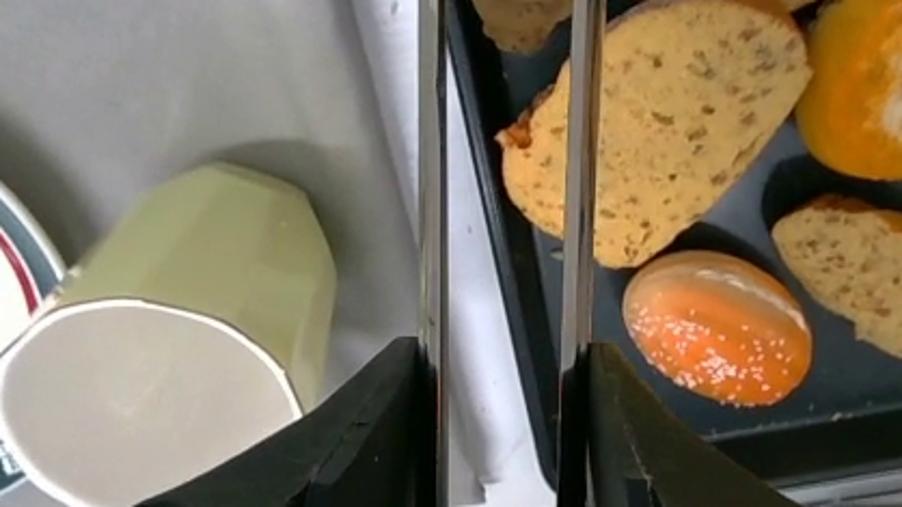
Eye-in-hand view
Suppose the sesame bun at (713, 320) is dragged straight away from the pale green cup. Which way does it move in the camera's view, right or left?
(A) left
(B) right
(B) right

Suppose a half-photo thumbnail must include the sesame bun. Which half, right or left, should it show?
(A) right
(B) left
(A) right

